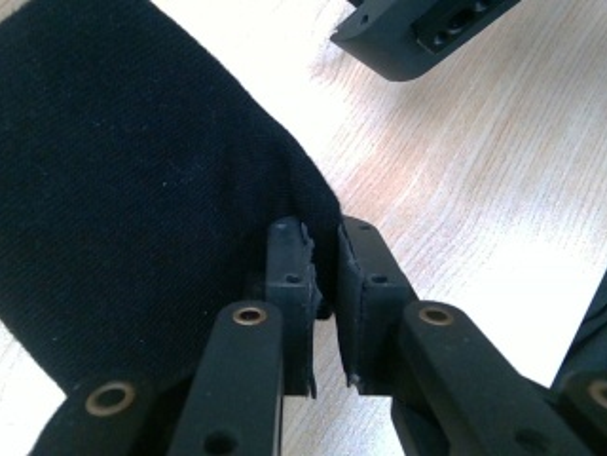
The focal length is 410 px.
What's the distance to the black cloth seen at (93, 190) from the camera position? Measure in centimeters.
Depth: 8.3 cm.
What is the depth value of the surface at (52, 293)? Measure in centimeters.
Looks like 8.1 cm.
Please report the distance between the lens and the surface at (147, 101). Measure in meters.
Looks like 0.085 m.
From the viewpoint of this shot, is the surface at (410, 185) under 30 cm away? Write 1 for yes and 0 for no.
1
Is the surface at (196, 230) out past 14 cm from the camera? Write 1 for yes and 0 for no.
0
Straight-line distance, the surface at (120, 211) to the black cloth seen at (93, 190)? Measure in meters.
It comes to 0.007 m.
